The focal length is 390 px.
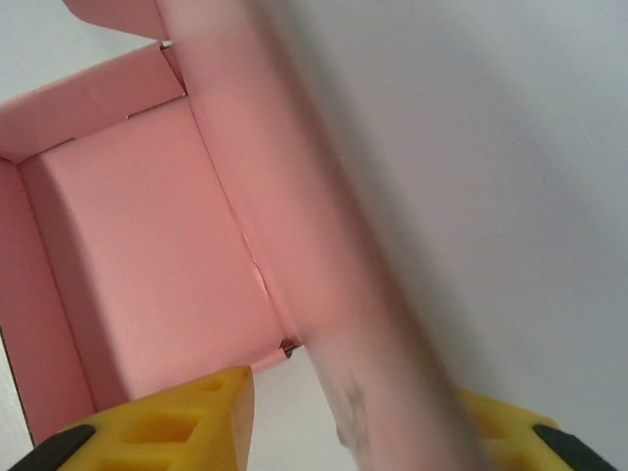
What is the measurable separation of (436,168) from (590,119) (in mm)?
105

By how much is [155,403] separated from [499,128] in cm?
24.1

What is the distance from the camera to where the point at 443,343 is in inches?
8.25

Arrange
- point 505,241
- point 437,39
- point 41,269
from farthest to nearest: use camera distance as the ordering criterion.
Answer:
1. point 437,39
2. point 505,241
3. point 41,269

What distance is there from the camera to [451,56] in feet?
0.816

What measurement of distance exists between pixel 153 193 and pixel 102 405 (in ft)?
0.373

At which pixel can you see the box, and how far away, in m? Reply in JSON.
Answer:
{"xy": [143, 245], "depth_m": 0.213}

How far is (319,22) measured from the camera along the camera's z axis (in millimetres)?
253

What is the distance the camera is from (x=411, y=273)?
218 mm

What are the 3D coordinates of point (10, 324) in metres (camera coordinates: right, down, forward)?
(-0.133, 0.039, 0.168)

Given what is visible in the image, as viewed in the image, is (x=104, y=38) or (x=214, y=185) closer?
(x=214, y=185)

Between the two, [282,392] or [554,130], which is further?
[554,130]

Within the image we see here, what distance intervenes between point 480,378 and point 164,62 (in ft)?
0.770

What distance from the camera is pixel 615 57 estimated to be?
9.85 inches

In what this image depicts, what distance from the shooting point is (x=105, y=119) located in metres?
0.218

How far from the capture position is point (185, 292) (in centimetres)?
20.8

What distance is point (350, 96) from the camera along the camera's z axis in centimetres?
24.1

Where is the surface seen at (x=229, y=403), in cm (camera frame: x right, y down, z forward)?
(-1.6, 3.1, 7.1)
